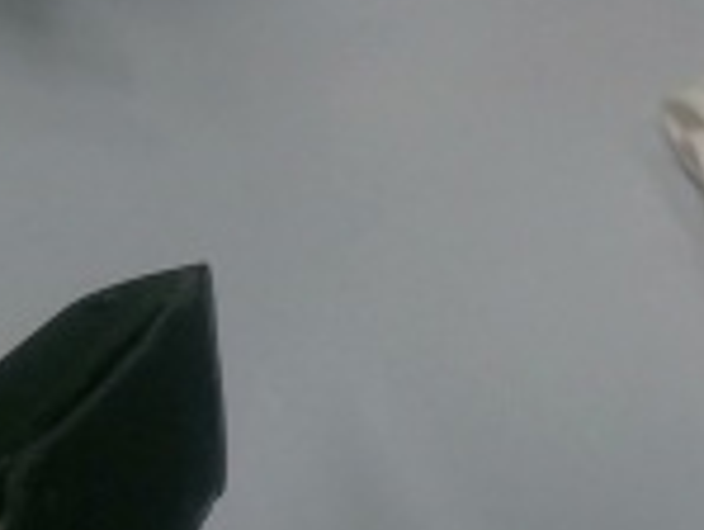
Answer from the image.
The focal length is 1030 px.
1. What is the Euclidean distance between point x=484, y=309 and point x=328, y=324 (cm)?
They're about 3.4 centimetres apart.
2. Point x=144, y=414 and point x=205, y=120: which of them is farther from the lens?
Probably point x=205, y=120.
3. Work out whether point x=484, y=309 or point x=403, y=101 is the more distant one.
It would be point x=403, y=101.
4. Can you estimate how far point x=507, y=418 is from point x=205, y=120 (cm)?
roughly 12.6 centimetres
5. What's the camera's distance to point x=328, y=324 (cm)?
Depth: 22.6 centimetres.
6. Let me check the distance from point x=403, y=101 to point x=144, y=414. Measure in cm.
Best guess: 21.2 centimetres.
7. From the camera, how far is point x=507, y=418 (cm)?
That's 20.2 centimetres.
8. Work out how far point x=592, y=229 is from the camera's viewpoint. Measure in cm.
I'd estimate 23.9 centimetres.
